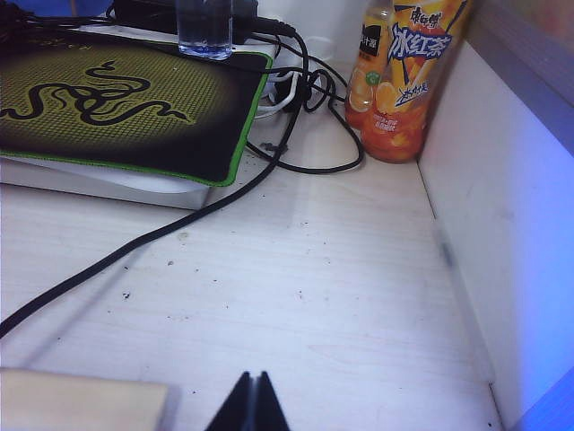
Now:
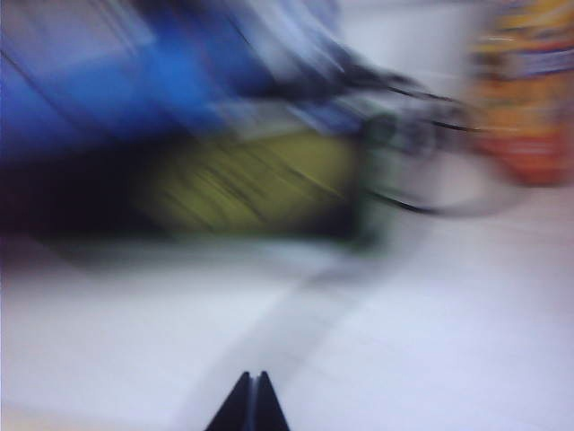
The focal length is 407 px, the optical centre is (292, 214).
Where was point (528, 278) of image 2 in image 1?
[354, 237]
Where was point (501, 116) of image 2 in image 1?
[362, 87]
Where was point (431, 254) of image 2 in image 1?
[276, 203]
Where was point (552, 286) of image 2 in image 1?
[372, 246]
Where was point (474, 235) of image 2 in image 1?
[318, 192]
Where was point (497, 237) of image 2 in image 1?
[336, 197]
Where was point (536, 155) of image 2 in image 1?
[383, 131]
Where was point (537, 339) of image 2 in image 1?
[351, 289]
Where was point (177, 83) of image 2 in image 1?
out of view
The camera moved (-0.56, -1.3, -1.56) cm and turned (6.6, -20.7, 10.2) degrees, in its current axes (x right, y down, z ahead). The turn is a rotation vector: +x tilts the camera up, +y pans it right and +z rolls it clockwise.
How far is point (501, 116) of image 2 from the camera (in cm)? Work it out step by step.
Same point in image 1: (362, 87)
Lens distortion: small
Corrected for the turn = (362, 87) rotated by (-6.6, 20.7, -10.2) degrees = (502, 99)
Shift in y = 99 - 116 = -17 px
Pixels from centre = 99 - 214 = -115 px
Depth = (focal length * move down - pixels from centre * move ahead) / shift = (407 * (-1.3) - (-115) * (-1.56)) / (-17) = (-529.1 - 179.4) / (-17) = -708.5 / (-17) = 41.7 cm
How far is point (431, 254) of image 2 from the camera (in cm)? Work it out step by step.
Same point in image 1: (276, 203)
Lens distortion: small
Corrected for the turn = (276, 203) rotated by (-6.6, 20.7, -10.2) degrees = (430, 240)
Shift in y = 240 - 254 = -14 px
Pixels from centre = 240 - 214 = 26 px
Depth = (focal length * move down - pixels from centre * move ahead) / shift = (407 * (-1.3) - 26 * (-1.56)) / (-14) = (-529.1 - (-40.56)) / (-14) = -488.54 / (-14) = 34.9 cm
